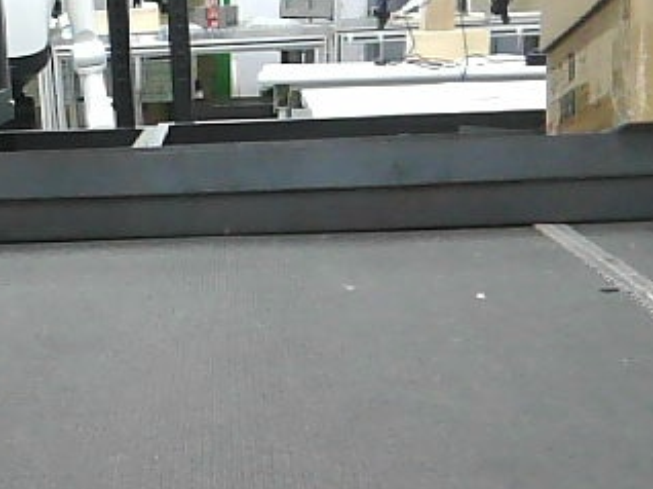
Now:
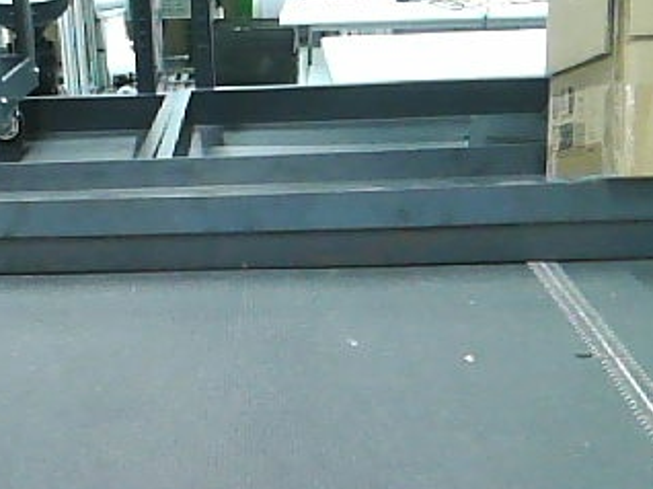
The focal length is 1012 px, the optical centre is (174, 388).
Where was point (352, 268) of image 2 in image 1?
[344, 232]
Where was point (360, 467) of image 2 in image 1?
[365, 386]
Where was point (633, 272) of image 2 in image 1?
[651, 229]
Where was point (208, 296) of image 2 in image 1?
[188, 256]
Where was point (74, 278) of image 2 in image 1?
[42, 245]
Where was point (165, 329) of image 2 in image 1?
[140, 282]
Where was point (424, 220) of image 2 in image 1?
[421, 177]
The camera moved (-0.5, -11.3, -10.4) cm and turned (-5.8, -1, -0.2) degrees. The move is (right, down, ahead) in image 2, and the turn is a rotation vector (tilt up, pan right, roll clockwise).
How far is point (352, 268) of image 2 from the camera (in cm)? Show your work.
Match in image 1: (344, 232)
Lens distortion: small
With the camera's turn undone = (344, 232) rotated by (5.8, 1, 0.2) degrees = (367, 125)
Disparity in y = 125 - 268 = -143 px
Pixels from centre = 125 - 388 = -263 px
Depth = (focal length * move down - pixels from centre * move ahead) / disparity = (1012 * (-11.3) - (-263) * (-10.4)) / (-143) = (-11435.6 - 2735.2) / (-143) = -14170.8 / (-143) = 99.1 cm
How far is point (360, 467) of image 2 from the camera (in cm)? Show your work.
Match in image 1: (365, 386)
Lens distortion: small
With the camera's turn undone = (365, 386) rotated by (5.8, 1, 0.2) degrees = (385, 284)
Disparity in y = 284 - 467 = -183 px
Pixels from centre = 284 - 388 = -104 px
Depth = (focal length * move down - pixels from centre * move ahead) / disparity = (1012 * (-11.3) - (-104) * (-10.4)) / (-183) = (-11435.6 - 1081.6) / (-183) = -12517.2 / (-183) = 68.4 cm
